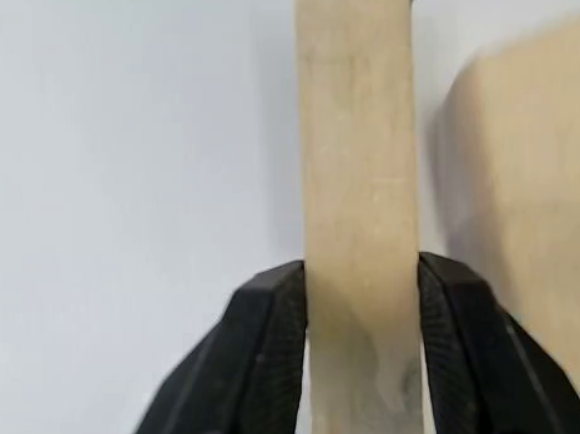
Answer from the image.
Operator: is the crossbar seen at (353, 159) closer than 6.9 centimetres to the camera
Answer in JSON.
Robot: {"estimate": false}
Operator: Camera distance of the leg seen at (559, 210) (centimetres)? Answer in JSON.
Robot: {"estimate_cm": 9.8}
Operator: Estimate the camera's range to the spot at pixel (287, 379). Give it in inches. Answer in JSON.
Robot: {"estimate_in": 2.8}
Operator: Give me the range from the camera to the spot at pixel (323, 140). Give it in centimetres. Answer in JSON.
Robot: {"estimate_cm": 9.4}
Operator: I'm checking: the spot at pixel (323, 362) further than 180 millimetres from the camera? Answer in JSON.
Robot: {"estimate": false}
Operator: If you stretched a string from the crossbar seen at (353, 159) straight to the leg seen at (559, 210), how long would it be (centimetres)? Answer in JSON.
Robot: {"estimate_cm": 6.2}
